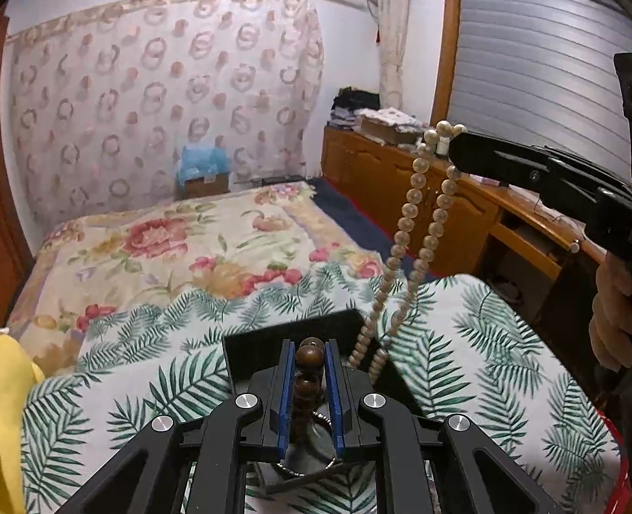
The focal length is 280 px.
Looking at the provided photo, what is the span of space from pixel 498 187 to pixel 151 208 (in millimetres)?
1766

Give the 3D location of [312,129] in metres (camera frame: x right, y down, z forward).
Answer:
(-0.026, -1.046, 2.074)

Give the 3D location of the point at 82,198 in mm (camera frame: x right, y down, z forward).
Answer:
(-1626, -452, 1374)

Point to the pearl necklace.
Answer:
(409, 226)

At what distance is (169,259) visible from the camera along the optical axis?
82.9 centimetres

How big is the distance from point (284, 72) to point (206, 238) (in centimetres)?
147.3

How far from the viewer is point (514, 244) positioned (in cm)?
102.5

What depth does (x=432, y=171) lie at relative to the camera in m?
1.362

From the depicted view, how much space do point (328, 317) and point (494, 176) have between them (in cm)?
18.7

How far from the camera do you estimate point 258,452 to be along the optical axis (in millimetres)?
61

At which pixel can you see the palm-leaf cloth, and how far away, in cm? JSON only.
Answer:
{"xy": [467, 355], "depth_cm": 28.3}

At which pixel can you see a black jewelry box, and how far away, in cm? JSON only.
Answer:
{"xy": [257, 346], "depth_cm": 22.8}

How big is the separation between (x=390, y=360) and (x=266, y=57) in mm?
2062

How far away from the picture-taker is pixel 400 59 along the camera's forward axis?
1.648 m

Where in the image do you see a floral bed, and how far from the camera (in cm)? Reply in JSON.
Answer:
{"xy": [186, 244], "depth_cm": 91.6}

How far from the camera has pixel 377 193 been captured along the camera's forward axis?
1.768 m

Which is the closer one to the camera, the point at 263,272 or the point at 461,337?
the point at 461,337

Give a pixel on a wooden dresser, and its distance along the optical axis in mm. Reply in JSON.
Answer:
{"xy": [400, 176], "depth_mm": 1568}

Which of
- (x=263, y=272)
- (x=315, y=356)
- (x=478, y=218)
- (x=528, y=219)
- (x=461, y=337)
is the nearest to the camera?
(x=315, y=356)

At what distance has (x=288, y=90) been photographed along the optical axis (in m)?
1.765

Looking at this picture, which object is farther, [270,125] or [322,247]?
[270,125]

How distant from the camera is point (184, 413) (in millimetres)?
197
